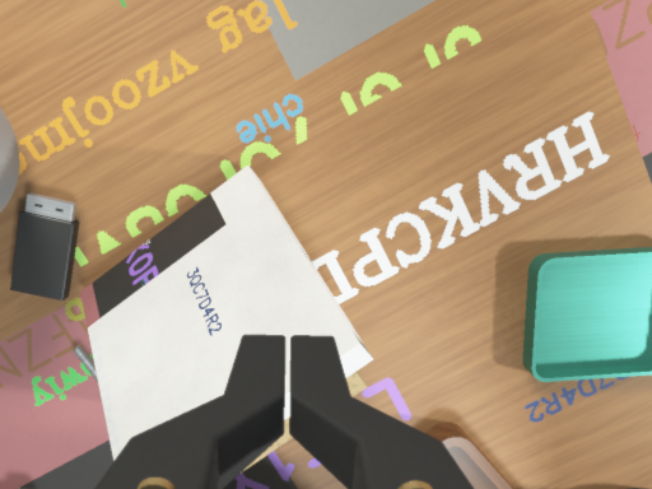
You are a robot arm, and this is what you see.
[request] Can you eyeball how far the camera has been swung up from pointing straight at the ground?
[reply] 12°
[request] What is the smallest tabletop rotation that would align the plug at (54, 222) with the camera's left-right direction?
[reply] 76°
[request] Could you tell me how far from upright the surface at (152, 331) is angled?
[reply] 33°
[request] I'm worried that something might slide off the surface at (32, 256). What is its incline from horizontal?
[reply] 0°
